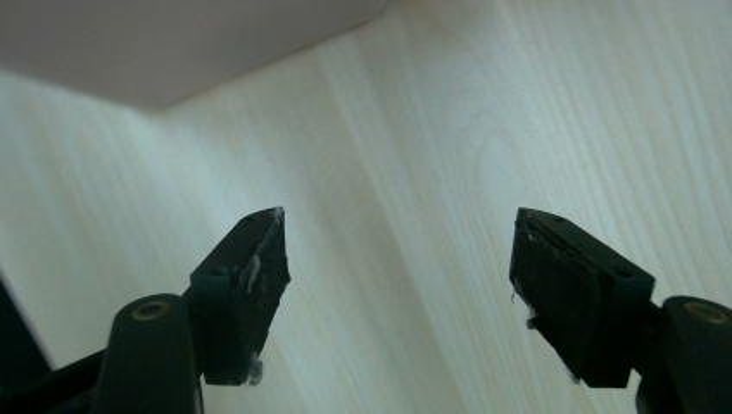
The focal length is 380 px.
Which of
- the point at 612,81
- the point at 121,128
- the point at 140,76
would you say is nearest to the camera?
the point at 140,76

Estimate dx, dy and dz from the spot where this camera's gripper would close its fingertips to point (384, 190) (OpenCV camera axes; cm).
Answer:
(0.1, -1.5, 8.7)

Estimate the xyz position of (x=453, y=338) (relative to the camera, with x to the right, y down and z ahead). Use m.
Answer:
(0.050, 0.075, 0.211)

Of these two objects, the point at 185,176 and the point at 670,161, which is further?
the point at 670,161

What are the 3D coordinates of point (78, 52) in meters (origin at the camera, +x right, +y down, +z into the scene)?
(-0.085, -0.046, 0.110)

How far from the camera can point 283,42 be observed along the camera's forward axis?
16.9 cm

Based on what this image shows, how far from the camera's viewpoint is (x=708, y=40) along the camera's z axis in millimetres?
207

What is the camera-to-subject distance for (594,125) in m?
0.206

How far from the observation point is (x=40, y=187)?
0.184 metres

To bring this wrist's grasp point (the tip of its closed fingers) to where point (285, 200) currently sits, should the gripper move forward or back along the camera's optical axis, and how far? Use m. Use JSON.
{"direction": "forward", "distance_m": 0.083}

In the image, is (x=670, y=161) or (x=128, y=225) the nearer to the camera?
(x=128, y=225)

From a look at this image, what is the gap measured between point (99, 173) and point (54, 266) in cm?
5.3

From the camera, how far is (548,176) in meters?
0.207

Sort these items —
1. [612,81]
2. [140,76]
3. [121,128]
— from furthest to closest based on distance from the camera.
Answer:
[612,81]
[121,128]
[140,76]

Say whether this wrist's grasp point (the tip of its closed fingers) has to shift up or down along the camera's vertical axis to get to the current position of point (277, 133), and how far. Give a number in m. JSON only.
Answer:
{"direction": "up", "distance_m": 0.044}

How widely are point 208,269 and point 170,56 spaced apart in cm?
10.5

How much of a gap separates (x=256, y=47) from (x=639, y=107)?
0.675ft

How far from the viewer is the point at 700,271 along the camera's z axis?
0.221 m

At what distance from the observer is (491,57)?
0.198 meters

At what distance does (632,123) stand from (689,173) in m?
0.047

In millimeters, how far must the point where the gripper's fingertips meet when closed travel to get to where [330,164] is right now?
92

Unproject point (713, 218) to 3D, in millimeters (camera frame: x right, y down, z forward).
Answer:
(204, 7, 218)

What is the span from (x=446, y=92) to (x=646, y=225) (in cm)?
14.0

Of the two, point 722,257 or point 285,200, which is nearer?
point 285,200

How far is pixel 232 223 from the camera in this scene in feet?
0.635

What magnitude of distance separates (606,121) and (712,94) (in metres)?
0.064

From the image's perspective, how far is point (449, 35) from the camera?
19.5cm
